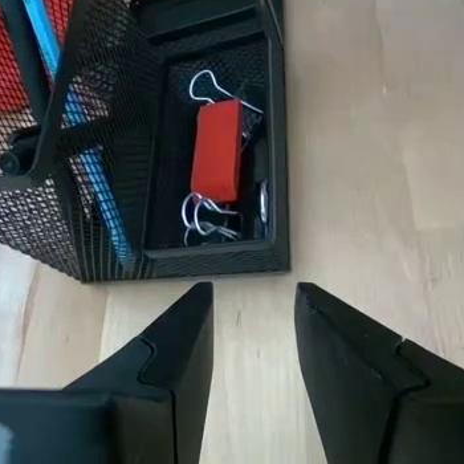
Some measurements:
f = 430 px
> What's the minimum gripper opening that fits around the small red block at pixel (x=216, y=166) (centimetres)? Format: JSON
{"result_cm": 2.0}
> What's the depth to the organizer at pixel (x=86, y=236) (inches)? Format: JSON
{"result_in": 6.9}
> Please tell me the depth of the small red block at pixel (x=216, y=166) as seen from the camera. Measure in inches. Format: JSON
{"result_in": 7.1}
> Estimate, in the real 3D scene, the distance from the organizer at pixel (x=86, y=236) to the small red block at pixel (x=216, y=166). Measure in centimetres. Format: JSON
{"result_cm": 6.1}
